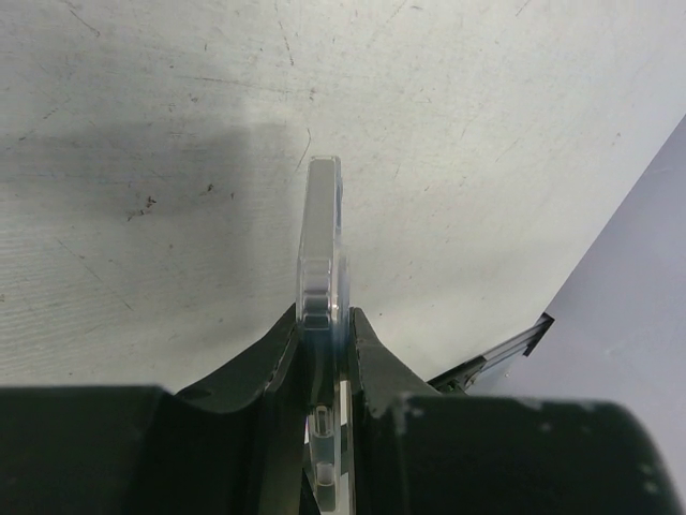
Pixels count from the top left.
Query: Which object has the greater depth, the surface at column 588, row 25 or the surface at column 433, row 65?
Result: surface at column 588, row 25
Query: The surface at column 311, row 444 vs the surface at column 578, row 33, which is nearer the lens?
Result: surface at column 311, row 444
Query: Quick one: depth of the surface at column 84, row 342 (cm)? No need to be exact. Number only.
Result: 18
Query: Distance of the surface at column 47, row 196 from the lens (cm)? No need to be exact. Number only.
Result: 13
